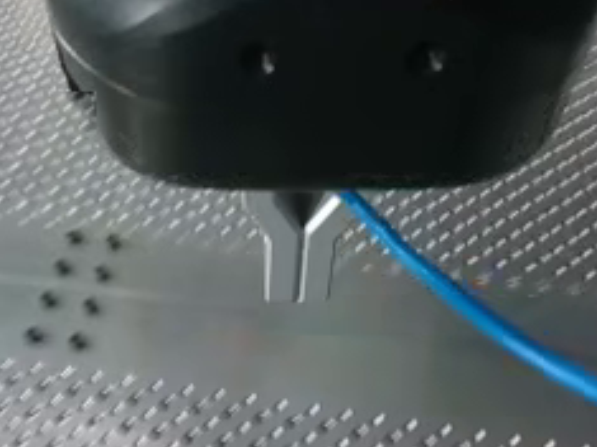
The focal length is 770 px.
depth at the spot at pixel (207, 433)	46.1cm
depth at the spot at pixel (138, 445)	45.5cm
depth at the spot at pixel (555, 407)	48.6cm
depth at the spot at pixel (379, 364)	50.1cm
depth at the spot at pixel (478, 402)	48.5cm
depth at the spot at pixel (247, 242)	56.5cm
